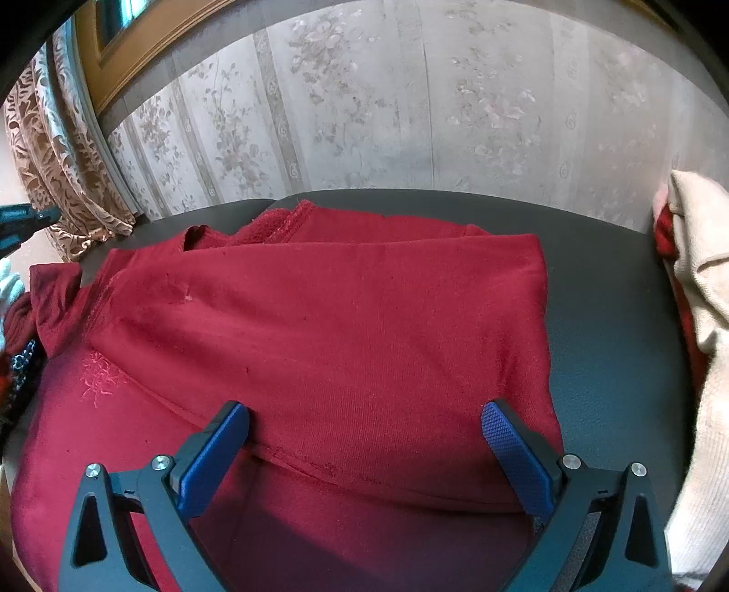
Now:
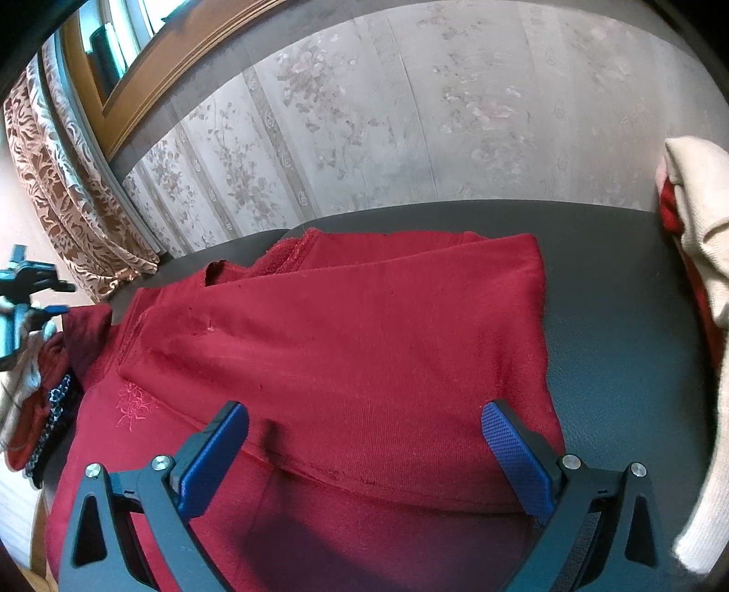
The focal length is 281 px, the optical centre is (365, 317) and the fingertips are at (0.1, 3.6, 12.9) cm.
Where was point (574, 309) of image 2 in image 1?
[571, 314]
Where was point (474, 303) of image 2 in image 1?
[477, 299]
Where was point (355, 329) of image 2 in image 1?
[351, 311]
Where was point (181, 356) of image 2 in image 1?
[155, 327]
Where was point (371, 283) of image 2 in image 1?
[370, 265]
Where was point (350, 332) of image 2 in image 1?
[345, 313]
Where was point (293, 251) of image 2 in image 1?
[284, 222]
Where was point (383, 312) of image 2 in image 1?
[382, 295]
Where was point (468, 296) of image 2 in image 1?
[471, 291]
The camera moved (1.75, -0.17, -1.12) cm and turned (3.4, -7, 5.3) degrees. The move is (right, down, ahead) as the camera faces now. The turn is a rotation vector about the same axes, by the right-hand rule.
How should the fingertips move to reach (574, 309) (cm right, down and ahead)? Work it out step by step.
In image 1: (571, 314)
Lens distortion: noticeable, but triangulation still works here
Without the rotation = (571, 314) rotated by (-3.4, 7, -5.3) degrees = (628, 309)
Shift in x = 628 − 574 = 54 px
Pixels from centre = 628 − 365 = 263 px
Depth = (focal length × move right − pixels from centre × move ahead) ÷ shift = (281 × 1.75 − 263 × (-1.12)) ÷ 54 = (491.75 − (-294.56)) ÷ 54 = 786.31 ÷ 54 = 14.6 cm
Right of the camera ≈ 13.7 cm
Down from the camera ≈ -0.5 cm
From the fingertips = (right, down, depth) − fingertips = (13.7, -0.5, 14.6) − (0.1, 3.6, 12.9) = (13.6, -4.1, 1.7) cm
Is that point where the fingertips would close? no
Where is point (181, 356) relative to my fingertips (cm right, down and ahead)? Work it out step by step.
In image 1: (155, 327)
Lens distortion: too large to triangulate
Estimated depth ≈ 17.7 cm
Right of the camera ≈ -13.9 cm
Down from the camera ≈ 3.0 cm
From the fingertips = (right, down, depth) − fingertips = (-13.9, 3.0, 17.7) − (0.1, 3.6, 12.9) = (-14.0, -0.6, 4.8) cm
Is that point where the fingertips would close? no
